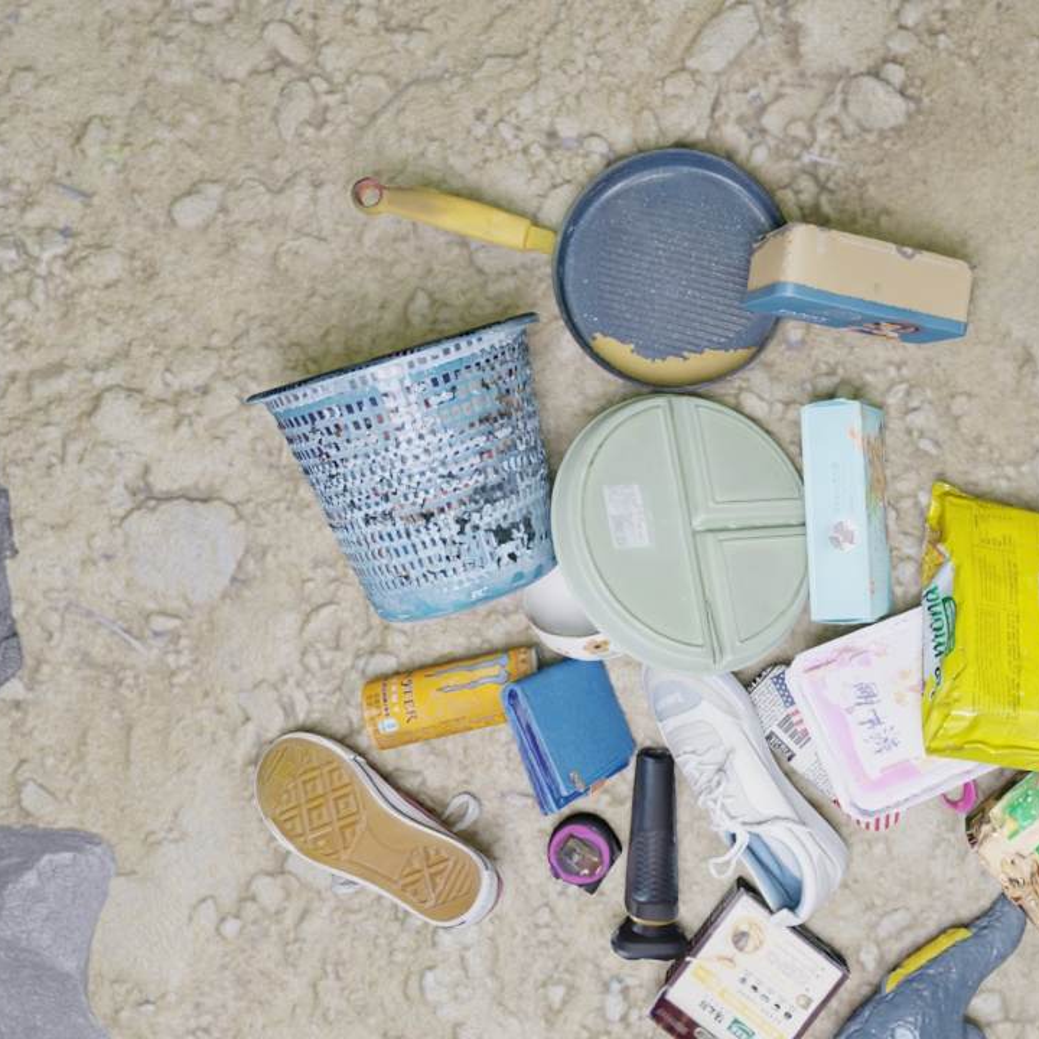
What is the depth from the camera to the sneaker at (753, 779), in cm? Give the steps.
Edge pixels: (647, 665), (809, 917)
Actual span across the view ~ 23.5 cm
Span in the image = sqrt((809 - 647)**2 + (917 - 665)**2) = 300 px
Focal length ~ 1320 px
Distance from the camera = focal length * actual span / span in the image = 1320 * 23.5 / 300 = 103.4 cm
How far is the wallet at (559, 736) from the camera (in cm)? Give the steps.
Edge pixels: (542, 668), (590, 791)
Actual span across the view ~ 10.4 cm
Span in the image = sqrt((590 - 542)**2 + (791 - 668)**2) = 132 px
Distance from the camera = focal length * actual span / span in the image = 1320 * 10.4 / 132 = 104.0 cm
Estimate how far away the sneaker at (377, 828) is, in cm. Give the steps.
Edge pixels: (263, 753), (475, 924)
Actual span across the view ~ 21.8 cm
Span in the image = sqrt((475 - 263)**2 + (924 - 753)**2) = 272 px
Distance from the camera = focal length * actual span / span in the image = 1320 * 21.8 / 272 = 105.8 cm
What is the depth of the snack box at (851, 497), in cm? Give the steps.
Edge pixels: (842, 397), (853, 624)
Actual span across the view ~ 18.1 cm
Span in the image = sqrt((853 - 842)**2 + (624 - 397)**2) = 227 px
Distance from the camera = focal length * actual span / span in the image = 1320 * 18.1 / 227 = 105.3 cm
